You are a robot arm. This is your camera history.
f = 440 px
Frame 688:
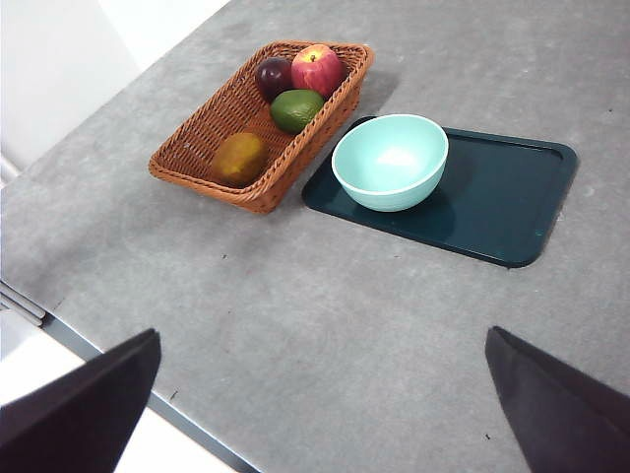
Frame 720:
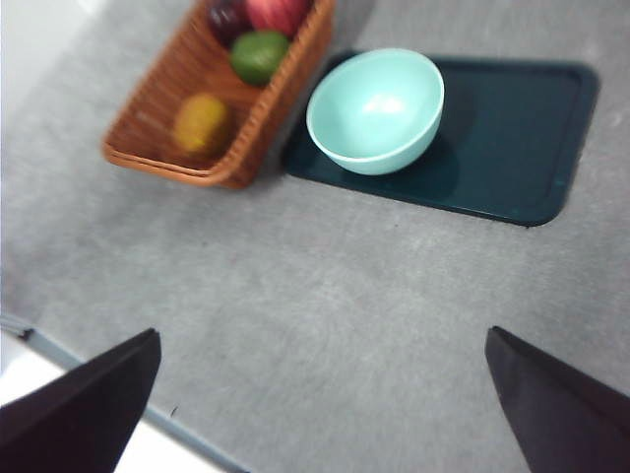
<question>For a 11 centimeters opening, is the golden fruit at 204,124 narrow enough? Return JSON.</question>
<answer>{"answer": true}</answer>
